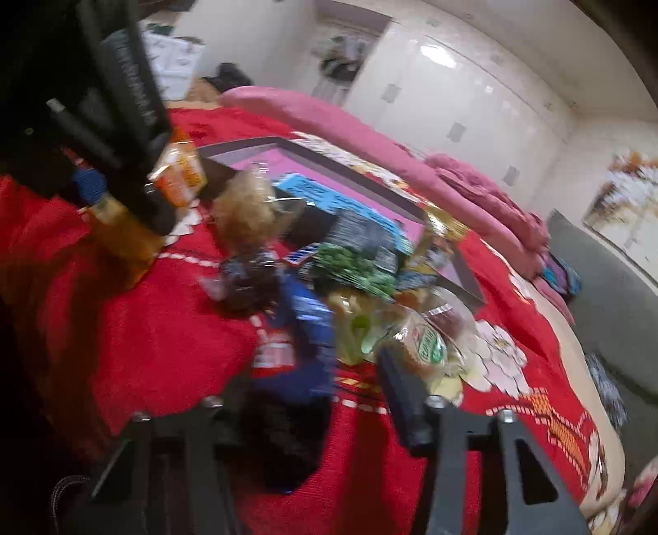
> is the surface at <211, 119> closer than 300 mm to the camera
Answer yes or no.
No
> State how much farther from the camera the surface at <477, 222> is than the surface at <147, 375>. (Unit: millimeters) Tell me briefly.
Around 649 mm, I think.
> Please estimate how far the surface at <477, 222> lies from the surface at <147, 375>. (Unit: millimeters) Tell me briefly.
About 913 mm apart.
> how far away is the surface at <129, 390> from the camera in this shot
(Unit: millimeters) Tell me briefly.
Looks like 73 mm.
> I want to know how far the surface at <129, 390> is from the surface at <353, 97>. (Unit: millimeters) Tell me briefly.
I'd say 2959 mm.
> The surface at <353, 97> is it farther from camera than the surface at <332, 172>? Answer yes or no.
Yes
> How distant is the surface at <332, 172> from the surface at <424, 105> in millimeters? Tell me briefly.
Just about 2585 mm.
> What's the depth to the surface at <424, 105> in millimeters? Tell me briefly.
The depth is 1991 mm.
